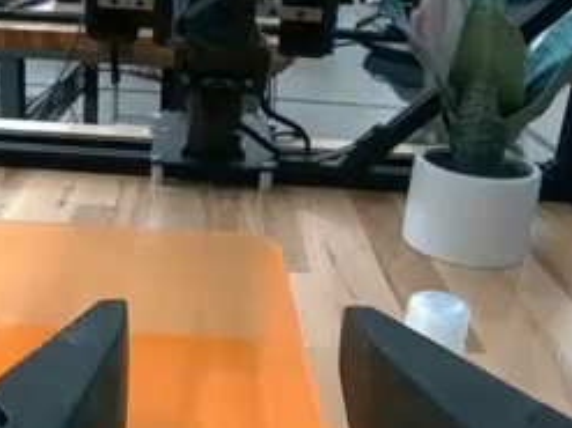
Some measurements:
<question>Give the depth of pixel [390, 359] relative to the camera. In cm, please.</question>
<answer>8.7 cm</answer>
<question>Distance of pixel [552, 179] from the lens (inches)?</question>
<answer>31.0 in</answer>
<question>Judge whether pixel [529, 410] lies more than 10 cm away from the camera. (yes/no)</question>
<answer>No</answer>
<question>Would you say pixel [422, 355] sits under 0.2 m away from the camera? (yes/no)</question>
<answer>Yes</answer>
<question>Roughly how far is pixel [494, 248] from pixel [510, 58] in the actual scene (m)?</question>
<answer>0.149 m</answer>
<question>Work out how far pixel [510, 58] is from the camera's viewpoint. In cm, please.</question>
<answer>55.8 cm</answer>
